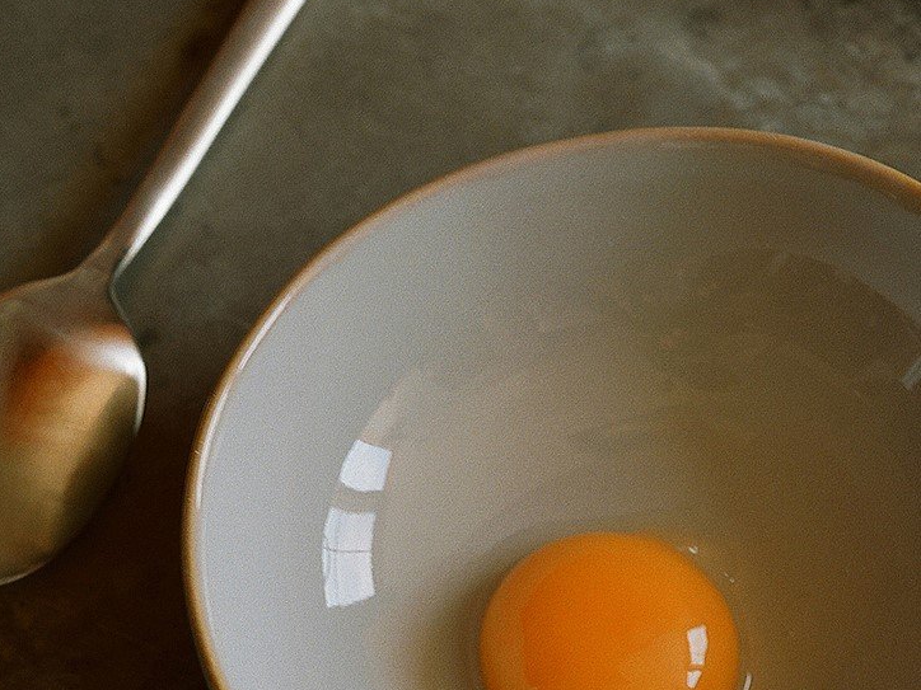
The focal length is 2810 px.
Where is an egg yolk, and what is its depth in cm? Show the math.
Position in the image: (608, 652)
Opposite edges: (481, 629), (735, 675)
Size in pixels = √((735 - 481)² + (675 - 629)²) = 258 px
Real size ≈ 3.8 cm
Distance = focal length · real size / size in pixels = 2810 · 3.8 / 258 = 41.4 cm
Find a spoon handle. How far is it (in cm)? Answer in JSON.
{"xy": [261, 23], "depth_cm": 46.2}
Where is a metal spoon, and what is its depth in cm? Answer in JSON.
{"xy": [71, 333], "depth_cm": 43.5}
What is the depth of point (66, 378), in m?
0.431
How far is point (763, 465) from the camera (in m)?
0.429
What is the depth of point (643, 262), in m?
0.429
